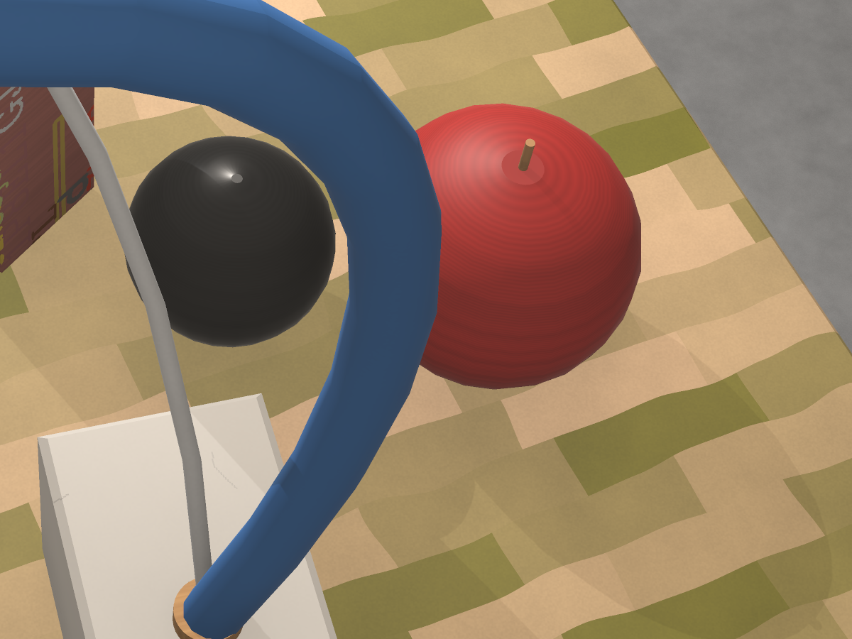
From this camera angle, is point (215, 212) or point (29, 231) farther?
point (29, 231)

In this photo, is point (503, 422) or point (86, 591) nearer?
point (86, 591)

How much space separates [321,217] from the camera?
1.679 ft

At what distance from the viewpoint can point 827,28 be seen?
1.752 meters

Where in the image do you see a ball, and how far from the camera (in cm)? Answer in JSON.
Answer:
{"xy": [234, 239], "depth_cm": 49.5}

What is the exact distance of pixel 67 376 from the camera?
526 millimetres

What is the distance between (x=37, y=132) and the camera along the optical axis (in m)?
0.509

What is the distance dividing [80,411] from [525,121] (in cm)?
14.2

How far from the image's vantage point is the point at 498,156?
498 mm

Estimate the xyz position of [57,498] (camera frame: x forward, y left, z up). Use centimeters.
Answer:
(43.8, 8.3, -4.0)

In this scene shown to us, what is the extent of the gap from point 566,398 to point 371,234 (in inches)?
11.57

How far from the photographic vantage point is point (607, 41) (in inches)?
24.45

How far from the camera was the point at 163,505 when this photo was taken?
0.440 metres

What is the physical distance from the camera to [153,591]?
429mm

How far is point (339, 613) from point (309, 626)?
0.071 metres

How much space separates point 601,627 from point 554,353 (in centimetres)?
7.3

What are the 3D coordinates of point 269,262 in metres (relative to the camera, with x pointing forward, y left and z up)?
(0.499, 0.040, 0.015)
